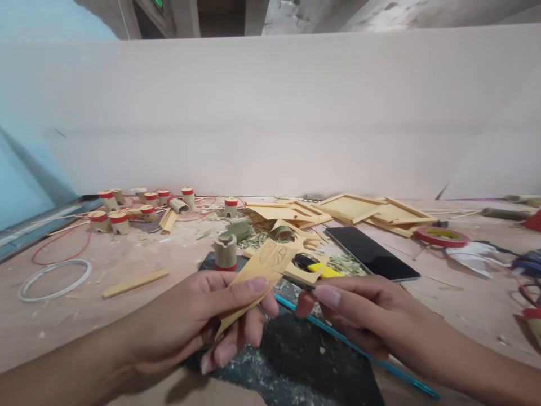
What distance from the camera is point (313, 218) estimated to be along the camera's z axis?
417 millimetres

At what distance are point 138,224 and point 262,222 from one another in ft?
1.041

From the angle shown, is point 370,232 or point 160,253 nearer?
point 160,253

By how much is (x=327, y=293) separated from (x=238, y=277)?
7.7 cm

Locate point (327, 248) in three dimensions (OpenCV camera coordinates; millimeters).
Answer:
(109, 122, 377)

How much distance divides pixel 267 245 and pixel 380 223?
393mm

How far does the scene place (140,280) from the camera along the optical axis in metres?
0.246

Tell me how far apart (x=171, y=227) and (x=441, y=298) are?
50.0 cm

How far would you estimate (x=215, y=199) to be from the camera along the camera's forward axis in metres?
0.563

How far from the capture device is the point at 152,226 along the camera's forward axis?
1.269 ft

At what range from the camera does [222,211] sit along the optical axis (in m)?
0.474

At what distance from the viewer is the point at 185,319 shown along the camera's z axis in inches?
4.75

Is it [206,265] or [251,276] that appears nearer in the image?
[251,276]

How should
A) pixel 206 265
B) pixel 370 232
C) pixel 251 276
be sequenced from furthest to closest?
pixel 370 232, pixel 206 265, pixel 251 276

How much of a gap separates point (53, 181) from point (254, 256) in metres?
0.915

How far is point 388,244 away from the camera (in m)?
0.418

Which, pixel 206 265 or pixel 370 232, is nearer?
pixel 206 265

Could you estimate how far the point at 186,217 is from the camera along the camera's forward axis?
0.443m

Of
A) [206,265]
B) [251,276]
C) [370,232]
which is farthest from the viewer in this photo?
[370,232]

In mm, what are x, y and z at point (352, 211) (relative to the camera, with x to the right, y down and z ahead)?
(201, 29, 490)

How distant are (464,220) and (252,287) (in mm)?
674

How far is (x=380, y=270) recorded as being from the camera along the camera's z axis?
92.8 centimetres

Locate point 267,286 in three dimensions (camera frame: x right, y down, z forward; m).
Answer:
(-0.004, 0.097, 0.155)
